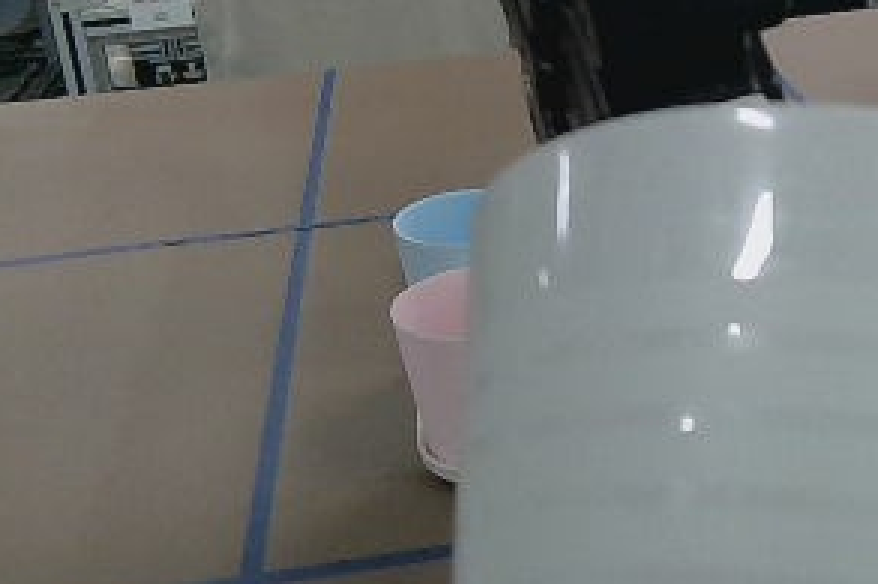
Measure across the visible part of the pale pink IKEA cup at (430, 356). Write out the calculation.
True size ≈ 9.3 cm
Edge pixels: (430, 277), (430, 468)
Size in pixels = 468 - 277 = 191 px
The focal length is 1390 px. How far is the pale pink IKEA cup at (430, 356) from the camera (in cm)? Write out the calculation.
Distance from the camera = focal length · true size / size in pixels = 1390 · 9.3 / 191 = 67.7 cm
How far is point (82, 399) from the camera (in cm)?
76.4
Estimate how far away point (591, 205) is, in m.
0.14
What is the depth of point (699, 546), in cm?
12.7
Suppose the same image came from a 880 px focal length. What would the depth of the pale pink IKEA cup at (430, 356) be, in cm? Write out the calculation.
Distance from the camera = focal length · true size / size in pixels = 880 · 9.3 / 191 = 42.8 cm
